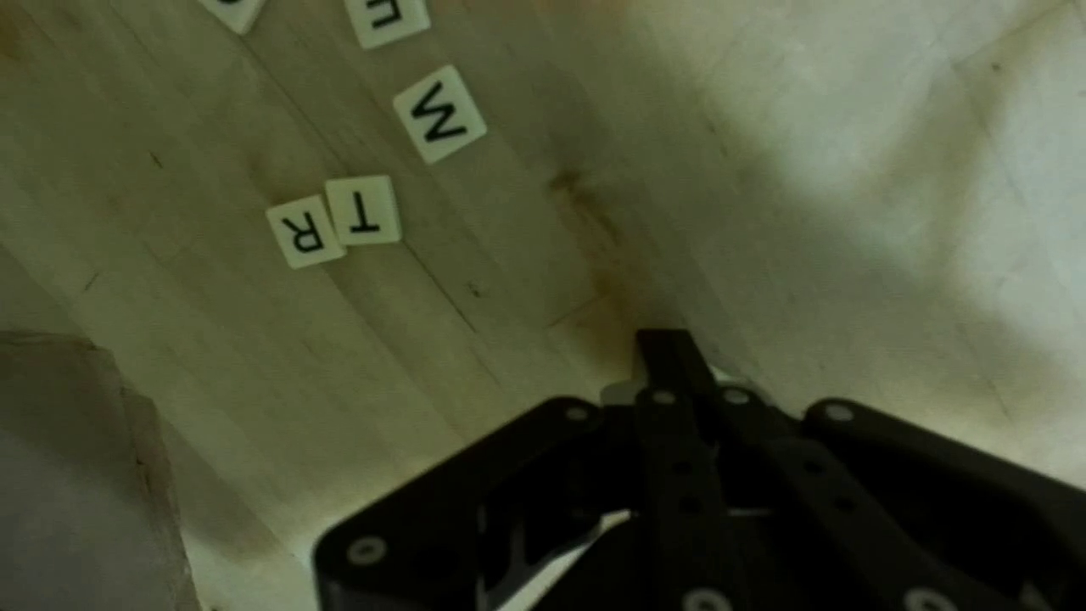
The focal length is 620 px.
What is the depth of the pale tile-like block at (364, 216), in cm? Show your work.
Actual size ≈ 1.9 cm
Opposite edges: (357, 177), (370, 245)
Size in pixels = √((370 - 357)² + (245 - 177)²) = 69 px
Depth = focal length · actual size / size in pixels = 620 · 1.9 / 69 = 17.1 cm
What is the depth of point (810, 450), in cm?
10.2
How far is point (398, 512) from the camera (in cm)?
9.2
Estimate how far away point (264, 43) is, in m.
0.164
